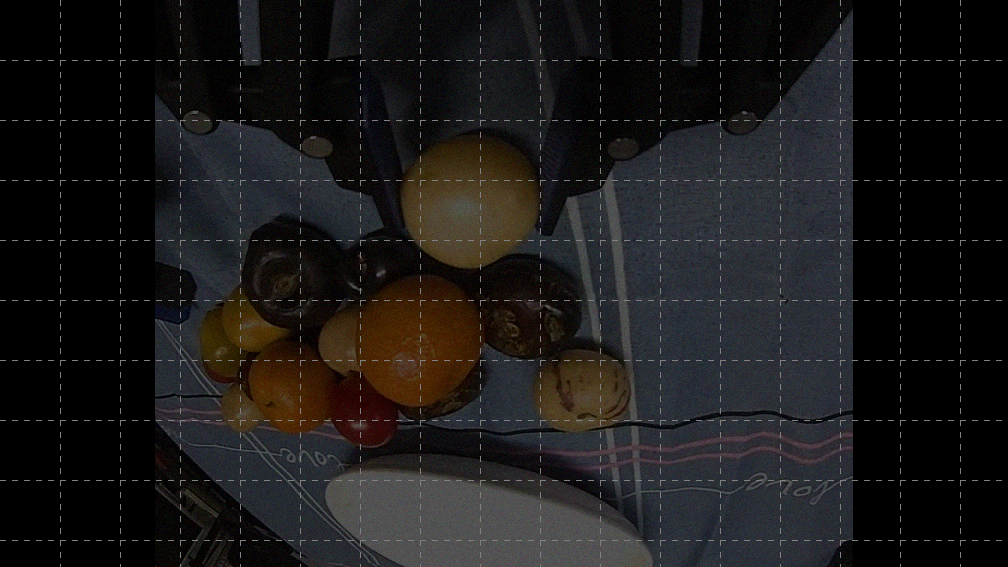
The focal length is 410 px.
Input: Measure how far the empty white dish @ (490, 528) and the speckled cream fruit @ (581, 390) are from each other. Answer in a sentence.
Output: Going straight from the empty white dish @ (490, 528) to the speckled cream fruit @ (581, 390) covers 20.8cm.
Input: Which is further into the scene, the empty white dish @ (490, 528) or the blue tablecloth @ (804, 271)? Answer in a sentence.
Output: Of the two, the empty white dish @ (490, 528) and the blue tablecloth @ (804, 271), the farther is the empty white dish.
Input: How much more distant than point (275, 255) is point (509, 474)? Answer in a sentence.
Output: Taking point (275, 255) as the reference, point (509, 474) is farther away by 5.2cm.
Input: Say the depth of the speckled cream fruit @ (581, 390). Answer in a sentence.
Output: The distance between the lens and the speckled cream fruit @ (581, 390) is 15.4cm.
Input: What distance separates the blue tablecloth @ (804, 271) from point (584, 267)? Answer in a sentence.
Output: The direct distance between the blue tablecloth @ (804, 271) and point (584, 267) works out to 9.0cm.
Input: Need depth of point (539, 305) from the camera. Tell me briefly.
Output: The camera sees point (539, 305) at a depth of 14.2cm.
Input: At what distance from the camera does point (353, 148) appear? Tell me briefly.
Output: Looking through the camera, point (353, 148) is about 8.3cm away.
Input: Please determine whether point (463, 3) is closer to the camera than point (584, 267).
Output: yes
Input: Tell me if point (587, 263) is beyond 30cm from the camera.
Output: no
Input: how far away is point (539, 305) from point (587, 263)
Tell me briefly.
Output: Point (587, 263) and point (539, 305) sit about 2.5cm from each other.
